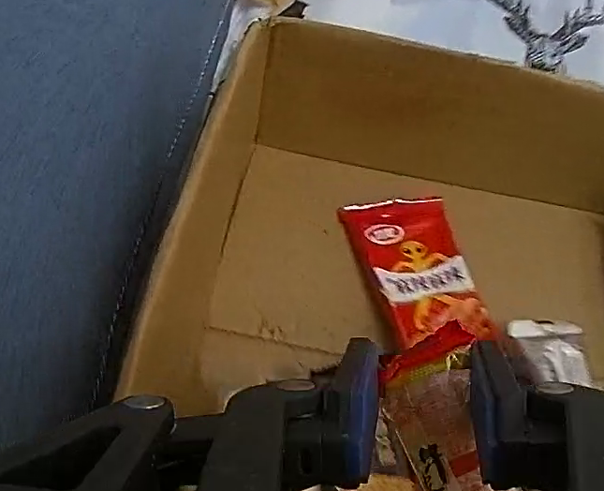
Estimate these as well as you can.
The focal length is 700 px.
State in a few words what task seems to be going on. picking up snack packets
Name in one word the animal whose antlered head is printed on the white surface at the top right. deer
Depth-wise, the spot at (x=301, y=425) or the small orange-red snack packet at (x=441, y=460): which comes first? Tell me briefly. Pretty sure it's the spot at (x=301, y=425).
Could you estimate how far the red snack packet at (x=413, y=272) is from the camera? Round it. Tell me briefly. 37 centimetres, roughly.
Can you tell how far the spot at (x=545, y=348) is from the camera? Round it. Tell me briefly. Close to 33 centimetres.
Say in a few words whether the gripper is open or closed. partly open, around a packet
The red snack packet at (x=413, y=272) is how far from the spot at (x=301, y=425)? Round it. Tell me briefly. Looks like 28 centimetres.
